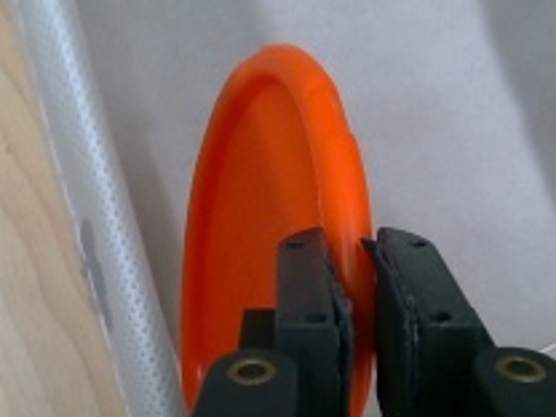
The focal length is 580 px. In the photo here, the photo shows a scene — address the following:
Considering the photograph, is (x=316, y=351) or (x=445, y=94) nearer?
(x=316, y=351)

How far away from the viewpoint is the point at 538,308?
0.977ft

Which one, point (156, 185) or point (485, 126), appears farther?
point (485, 126)

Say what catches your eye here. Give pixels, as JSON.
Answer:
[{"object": "orange plate", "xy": [257, 196]}]

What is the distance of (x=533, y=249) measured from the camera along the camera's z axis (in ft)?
0.988

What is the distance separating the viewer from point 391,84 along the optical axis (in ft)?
0.988

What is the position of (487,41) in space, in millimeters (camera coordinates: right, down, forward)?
(114, -90, 312)

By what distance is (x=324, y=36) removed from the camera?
29.8 centimetres

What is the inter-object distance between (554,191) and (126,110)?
0.738 ft

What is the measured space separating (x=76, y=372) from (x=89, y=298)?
34mm

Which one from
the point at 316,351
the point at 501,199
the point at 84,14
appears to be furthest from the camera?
the point at 501,199

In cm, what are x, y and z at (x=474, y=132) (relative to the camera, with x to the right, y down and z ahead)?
(10.4, -4.0, 30.5)

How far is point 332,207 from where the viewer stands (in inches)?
4.76

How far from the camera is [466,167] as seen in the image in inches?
11.87

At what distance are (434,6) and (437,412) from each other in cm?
27.6

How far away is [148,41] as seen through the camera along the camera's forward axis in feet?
0.935

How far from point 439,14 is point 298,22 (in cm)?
7.7

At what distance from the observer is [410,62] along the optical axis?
30.4 centimetres
